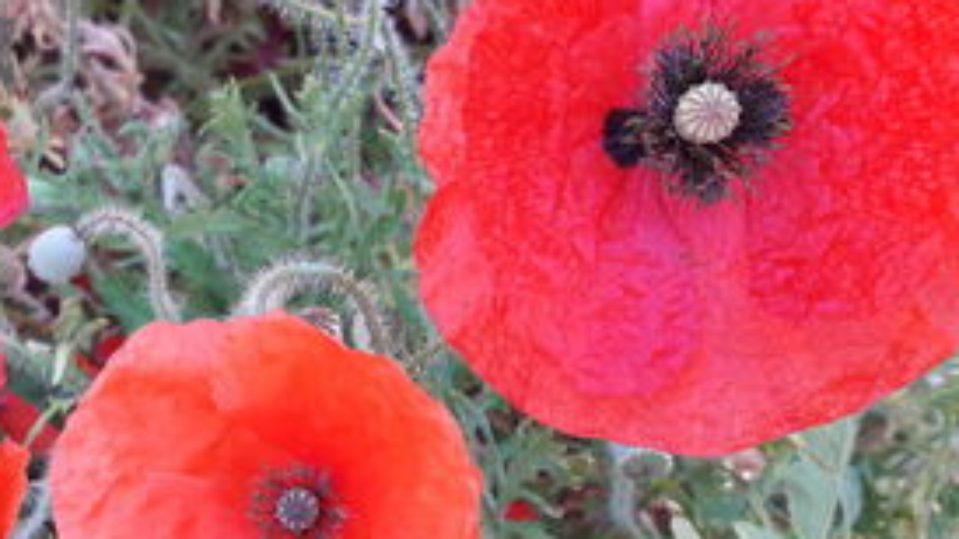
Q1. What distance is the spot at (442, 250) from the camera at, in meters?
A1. 0.288m

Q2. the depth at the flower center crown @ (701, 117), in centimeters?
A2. 30.9cm

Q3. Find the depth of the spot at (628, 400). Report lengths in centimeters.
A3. 29.2cm

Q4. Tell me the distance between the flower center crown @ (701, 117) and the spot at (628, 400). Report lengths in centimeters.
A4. 4.1cm

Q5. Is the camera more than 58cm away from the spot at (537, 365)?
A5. No

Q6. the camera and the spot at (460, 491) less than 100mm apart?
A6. No

